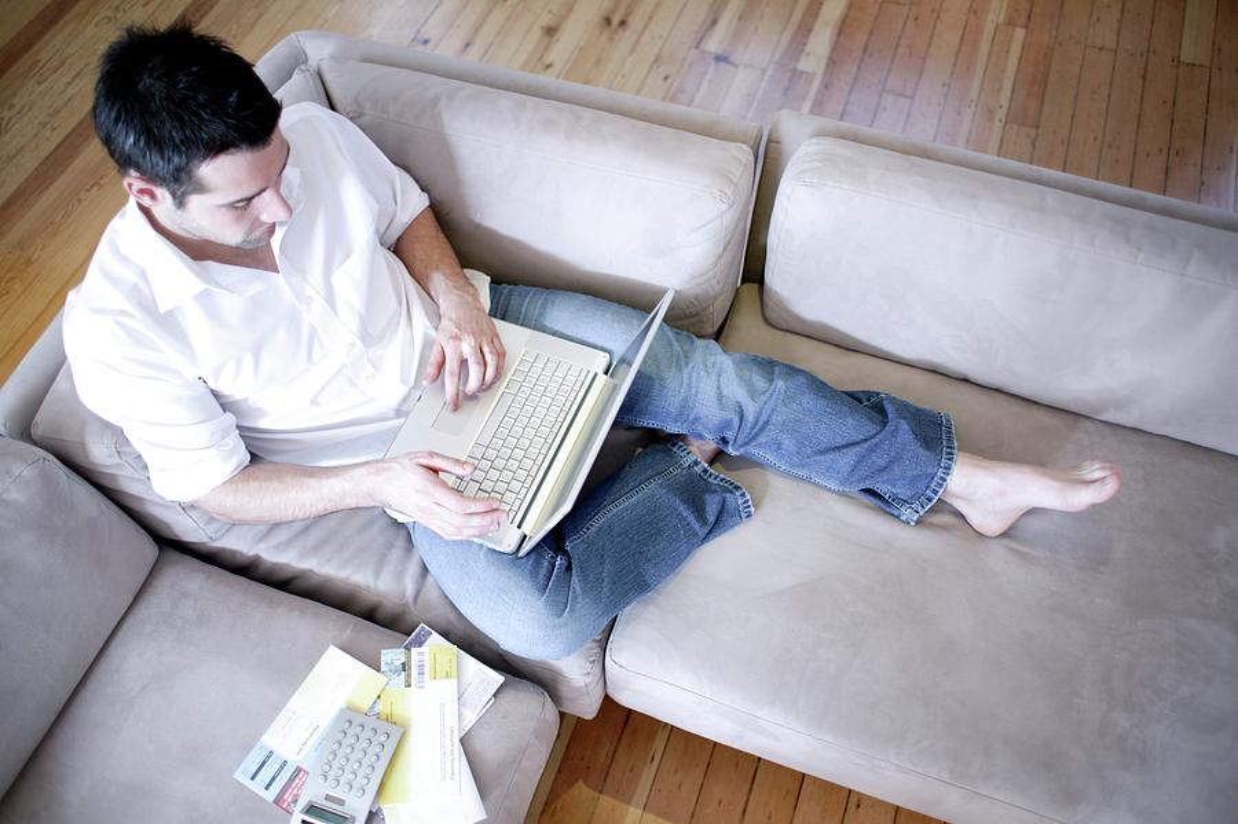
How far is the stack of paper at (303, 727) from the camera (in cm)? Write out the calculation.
Opposite edges: (362, 662), (261, 797)
True span ≈ 23.2 cm
Span in pixels = √((362 - 261)² + (797 - 662)²) = 169 px
Focal length ≈ 880 px
Depth = focal length × true span / span in pixels = 880 × 23.2 / 169 = 120.8 cm
